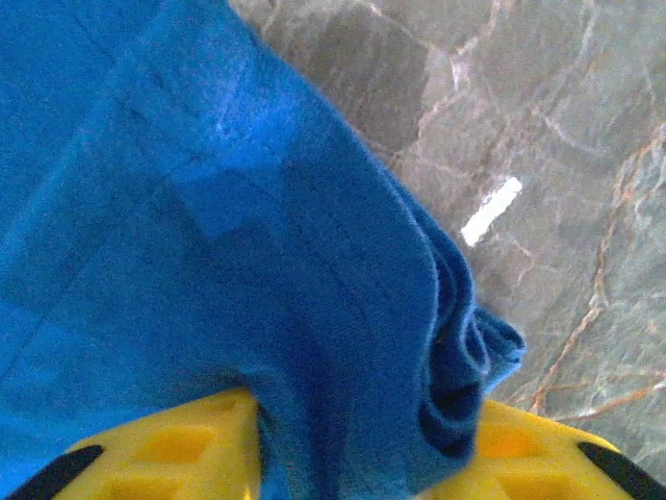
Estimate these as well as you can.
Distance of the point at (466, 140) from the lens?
The point at (466, 140) appears at a camera distance of 74 millimetres.
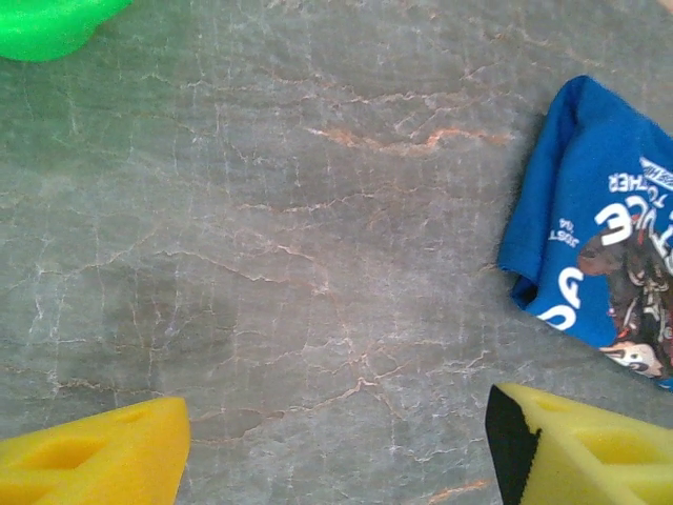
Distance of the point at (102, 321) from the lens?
The point at (102, 321) appears at a camera distance of 214 millimetres.
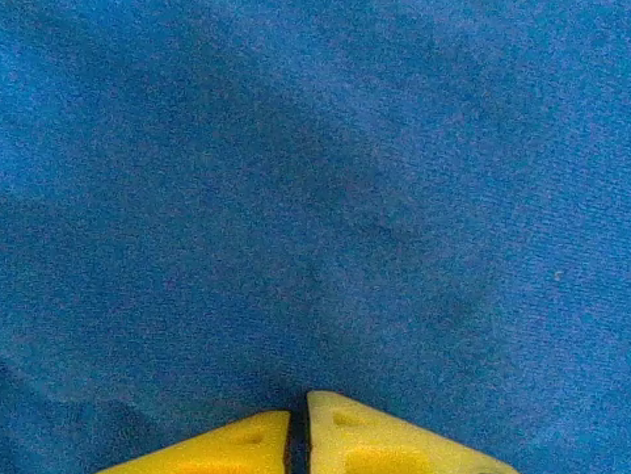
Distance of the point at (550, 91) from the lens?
The point at (550, 91) appears at a camera distance of 84 millimetres.
